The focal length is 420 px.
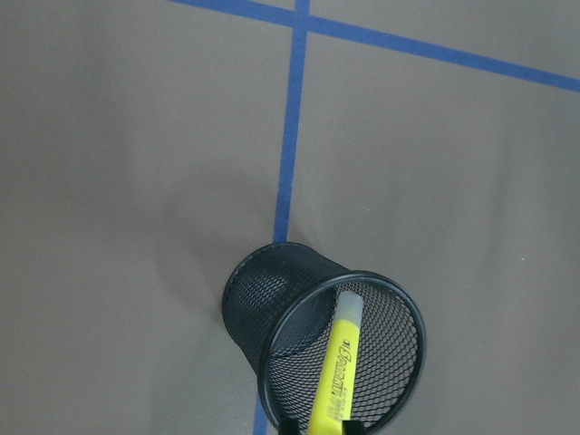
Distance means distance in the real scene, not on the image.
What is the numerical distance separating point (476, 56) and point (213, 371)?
0.300m

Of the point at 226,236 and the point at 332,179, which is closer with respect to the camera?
the point at 226,236

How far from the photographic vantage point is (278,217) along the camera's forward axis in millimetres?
283

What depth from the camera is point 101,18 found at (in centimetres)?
22.9

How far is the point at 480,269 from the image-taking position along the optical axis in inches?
13.92

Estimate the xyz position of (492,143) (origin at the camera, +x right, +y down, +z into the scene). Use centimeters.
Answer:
(16.3, -6.1, 33.9)

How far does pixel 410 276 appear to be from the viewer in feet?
1.082

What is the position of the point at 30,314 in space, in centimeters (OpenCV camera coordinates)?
(-14.8, 5.4, 23.8)

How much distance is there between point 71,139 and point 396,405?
0.784ft

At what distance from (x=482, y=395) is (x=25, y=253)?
0.377m

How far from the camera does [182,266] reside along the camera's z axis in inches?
10.44

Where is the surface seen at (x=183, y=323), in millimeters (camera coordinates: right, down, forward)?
(-69, 67, 271)

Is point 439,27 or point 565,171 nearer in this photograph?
point 439,27

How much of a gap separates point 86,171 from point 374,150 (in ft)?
0.618

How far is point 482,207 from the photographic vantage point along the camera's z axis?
0.345 meters

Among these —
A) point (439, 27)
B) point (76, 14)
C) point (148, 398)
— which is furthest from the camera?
point (439, 27)

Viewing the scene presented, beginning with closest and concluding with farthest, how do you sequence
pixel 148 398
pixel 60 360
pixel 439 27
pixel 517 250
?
pixel 60 360 → pixel 148 398 → pixel 439 27 → pixel 517 250

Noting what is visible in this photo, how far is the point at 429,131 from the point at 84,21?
0.237 metres

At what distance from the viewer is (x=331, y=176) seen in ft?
0.960

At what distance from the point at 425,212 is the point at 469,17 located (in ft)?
0.489

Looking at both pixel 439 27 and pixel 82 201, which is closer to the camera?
pixel 82 201

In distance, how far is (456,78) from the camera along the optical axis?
1.041 feet

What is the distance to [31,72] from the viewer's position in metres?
0.222
